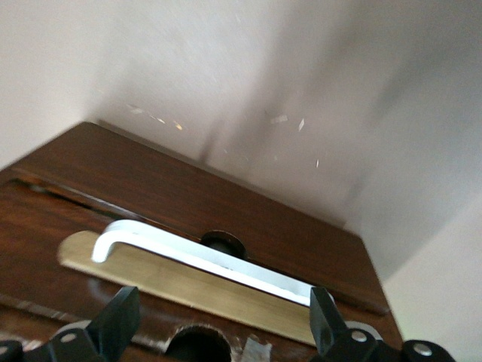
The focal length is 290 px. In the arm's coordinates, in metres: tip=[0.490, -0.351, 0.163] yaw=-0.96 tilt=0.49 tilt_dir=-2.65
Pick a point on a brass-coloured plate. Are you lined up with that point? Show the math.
Brass-coloured plate: at (172, 279)
Spot straight below the gripper: (228, 270)
Gap right in the picture ~ -0.037 m
Gap up in the picture ~ -0.013 m
Picture right, in the arm's axes = (cos(yaw), sin(yaw)) = (cos(-0.96), sin(-0.96)) = (0.574, -0.819)
Picture up, in the arm's axes = (-sin(yaw), cos(yaw)) = (0.819, 0.574)
Move = gap right * picture right + gap up * picture up = -0.037 * (0.574, -0.819) + (-0.013) * (0.819, 0.574) = (-0.032, 0.023) m
Target = tip + move = (0.490, -0.351) + (-0.032, 0.023) = (0.458, -0.328) m
Length of the move = sqrt((-0.032)**2 + 0.023**2) = 0.039 m
Lined up (within 0.02 m)? 0.039 >= 0.02, so no
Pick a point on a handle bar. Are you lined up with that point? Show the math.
Handle bar: at (203, 253)
Spot straight below the gripper: (228, 270)
Gap right in the picture ~ -0.015 m
Gap up in the picture ~ 0.008 m
Picture right, in the arm's axes = (cos(yaw), sin(yaw)) = (cos(-0.96), sin(-0.96)) = (0.574, -0.819)
Picture up, in the arm's axes = (-sin(yaw), cos(yaw)) = (0.819, 0.574)
Move = gap right * picture right + gap up * picture up = -0.015 * (0.574, -0.819) + 0.008 * (0.819, 0.574) = (-0.002, 0.017) m
Target = tip + move = (0.490, -0.351) + (-0.002, 0.017) = (0.488, -0.334) m
Length of the move = sqrt((-0.002)**2 + 0.017**2) = 0.017 m
Lined up (within 0.02 m)? 0.017 < 0.02, so yes
